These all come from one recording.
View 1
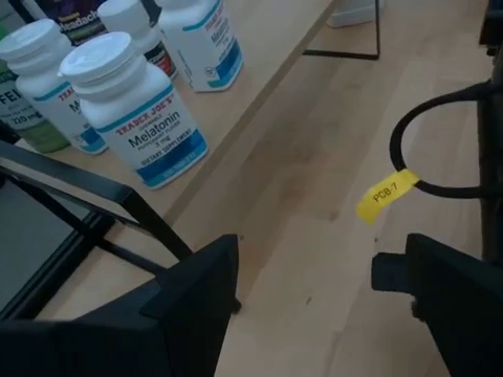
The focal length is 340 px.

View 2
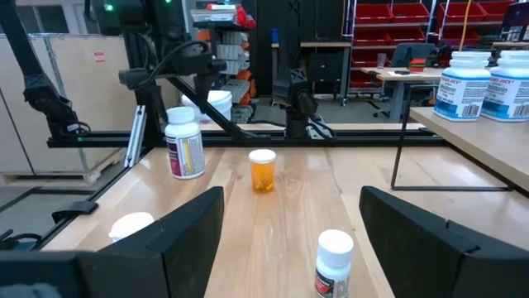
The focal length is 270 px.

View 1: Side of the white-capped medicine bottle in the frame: left.
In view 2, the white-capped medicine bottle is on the left.
